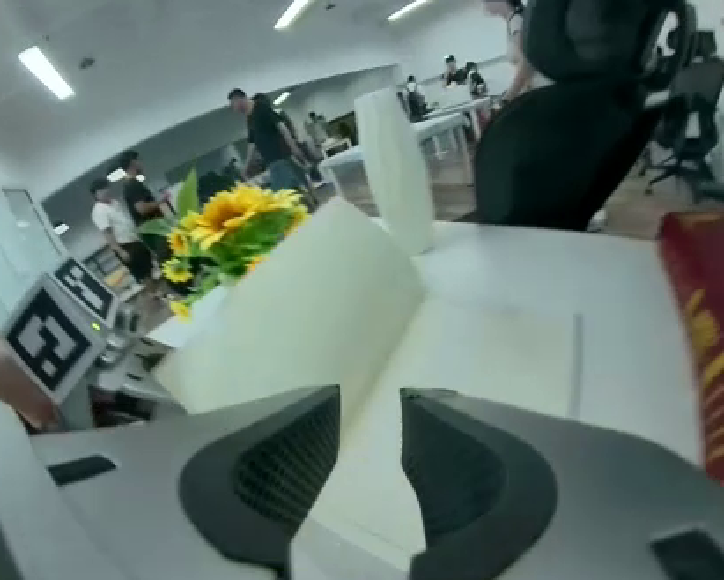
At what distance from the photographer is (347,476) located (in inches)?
6.59

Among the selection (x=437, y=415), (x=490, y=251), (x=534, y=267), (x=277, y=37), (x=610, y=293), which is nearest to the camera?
(x=437, y=415)

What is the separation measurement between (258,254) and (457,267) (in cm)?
23.1

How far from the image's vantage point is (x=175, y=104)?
10.155ft

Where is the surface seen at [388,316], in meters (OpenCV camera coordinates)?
(0.025, 0.025, 0.248)

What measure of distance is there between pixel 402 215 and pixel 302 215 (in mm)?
127

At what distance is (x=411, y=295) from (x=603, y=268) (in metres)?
0.200

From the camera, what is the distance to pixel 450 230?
367 mm

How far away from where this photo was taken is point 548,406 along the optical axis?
149mm

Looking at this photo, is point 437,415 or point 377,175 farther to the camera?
point 377,175

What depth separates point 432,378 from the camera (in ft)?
0.668

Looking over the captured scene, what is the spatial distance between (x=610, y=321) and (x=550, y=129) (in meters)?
0.215

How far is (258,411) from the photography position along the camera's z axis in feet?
0.253

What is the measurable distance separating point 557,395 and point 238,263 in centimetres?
31.7

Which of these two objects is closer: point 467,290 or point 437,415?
point 437,415

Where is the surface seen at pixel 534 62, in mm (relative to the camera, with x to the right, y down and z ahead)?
(188, -241, 191)

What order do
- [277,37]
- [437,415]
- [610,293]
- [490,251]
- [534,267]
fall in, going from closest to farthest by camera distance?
1. [437,415]
2. [610,293]
3. [534,267]
4. [490,251]
5. [277,37]

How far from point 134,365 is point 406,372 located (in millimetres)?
223

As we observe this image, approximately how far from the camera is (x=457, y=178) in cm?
285.5

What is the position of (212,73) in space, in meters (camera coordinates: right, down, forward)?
(-2.523, -3.449, 3.153)

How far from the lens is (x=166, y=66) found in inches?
106.10

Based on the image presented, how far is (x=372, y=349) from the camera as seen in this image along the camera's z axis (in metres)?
0.233

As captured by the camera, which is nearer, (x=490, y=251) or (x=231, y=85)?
(x=490, y=251)
